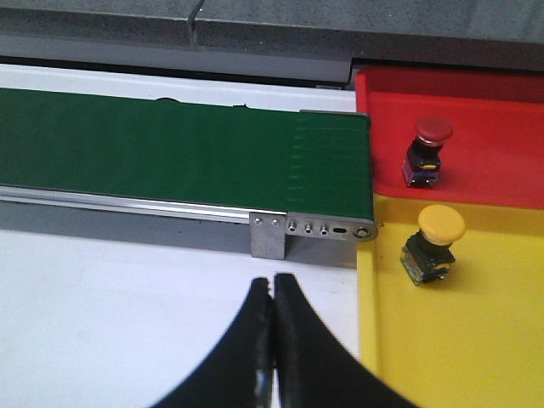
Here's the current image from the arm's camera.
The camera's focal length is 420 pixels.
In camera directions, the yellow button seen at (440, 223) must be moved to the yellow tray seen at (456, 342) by 1.6 centimeters to the right, 10.1 centimeters down and 0.8 centimeters forward.
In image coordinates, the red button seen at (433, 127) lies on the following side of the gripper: right.
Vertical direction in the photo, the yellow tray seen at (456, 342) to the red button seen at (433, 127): up.
